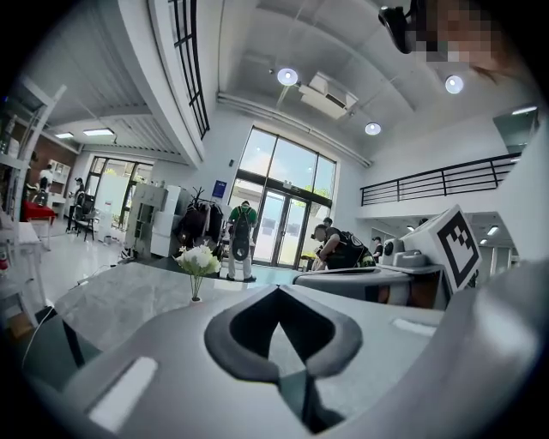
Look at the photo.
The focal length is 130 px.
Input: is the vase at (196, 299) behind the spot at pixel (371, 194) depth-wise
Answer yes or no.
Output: No.
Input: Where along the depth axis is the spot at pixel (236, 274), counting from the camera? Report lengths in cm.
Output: Approx. 257 centimeters.
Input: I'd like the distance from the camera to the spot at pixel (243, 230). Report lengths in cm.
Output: Approx. 231 centimeters.
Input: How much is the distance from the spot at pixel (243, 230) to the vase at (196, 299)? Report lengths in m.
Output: Approx. 1.98 meters.
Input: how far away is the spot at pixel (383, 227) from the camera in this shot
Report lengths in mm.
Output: Approx. 5062 millimeters.
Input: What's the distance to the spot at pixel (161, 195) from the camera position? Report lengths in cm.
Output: Approx. 242 centimeters.
